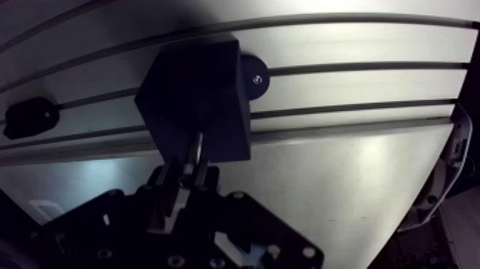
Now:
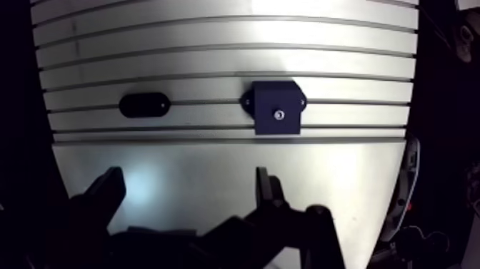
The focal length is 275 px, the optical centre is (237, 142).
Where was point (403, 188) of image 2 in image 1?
[437, 183]
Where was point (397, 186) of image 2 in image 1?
[428, 181]
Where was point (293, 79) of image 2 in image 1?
[236, 36]
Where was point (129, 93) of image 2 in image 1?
[10, 104]
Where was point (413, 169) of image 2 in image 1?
[457, 164]
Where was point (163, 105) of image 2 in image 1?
[47, 114]
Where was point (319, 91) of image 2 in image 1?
[290, 52]
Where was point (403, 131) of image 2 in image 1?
[450, 107]
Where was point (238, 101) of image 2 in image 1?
hidden
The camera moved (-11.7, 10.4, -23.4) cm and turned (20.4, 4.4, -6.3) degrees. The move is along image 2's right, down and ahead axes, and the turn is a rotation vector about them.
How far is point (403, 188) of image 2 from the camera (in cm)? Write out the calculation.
Match in image 1: (437, 183)
Lens distortion: too large to triangulate
Estimated depth ≈ 53.7 cm
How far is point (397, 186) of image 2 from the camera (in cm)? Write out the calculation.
Match in image 1: (428, 181)
Lens distortion: too large to triangulate
Estimated depth ≈ 55.1 cm
